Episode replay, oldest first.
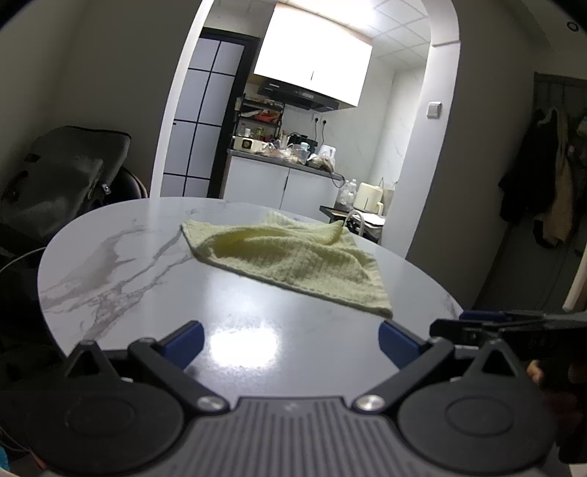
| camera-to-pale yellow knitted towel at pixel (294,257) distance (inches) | 12 |
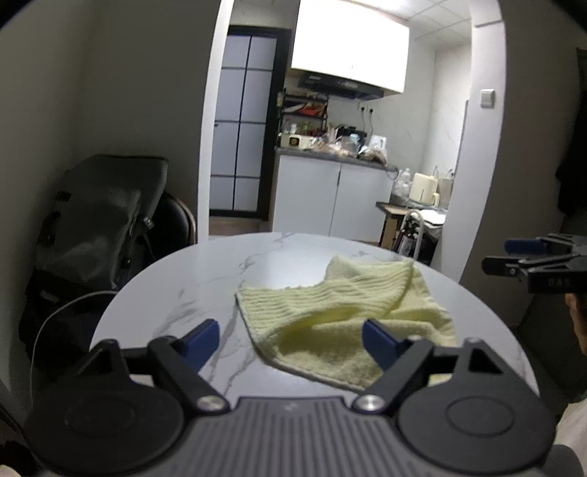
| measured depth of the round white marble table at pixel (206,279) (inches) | 14 |
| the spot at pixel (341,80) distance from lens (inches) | 72 |
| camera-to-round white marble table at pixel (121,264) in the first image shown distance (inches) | 9 |
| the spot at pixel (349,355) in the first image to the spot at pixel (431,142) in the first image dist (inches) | 52 |
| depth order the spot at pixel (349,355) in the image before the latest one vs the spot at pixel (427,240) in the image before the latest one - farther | spot at pixel (427,240) in the image before the latest one |
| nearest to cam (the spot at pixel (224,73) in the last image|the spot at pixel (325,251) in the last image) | spot at pixel (325,251) in the last image |
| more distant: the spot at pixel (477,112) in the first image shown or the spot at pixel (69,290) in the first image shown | spot at pixel (477,112) in the first image shown |
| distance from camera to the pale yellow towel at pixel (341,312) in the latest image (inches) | 11 |
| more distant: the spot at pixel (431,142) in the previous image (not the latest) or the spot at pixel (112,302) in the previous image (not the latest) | spot at pixel (431,142) in the previous image (not the latest) |
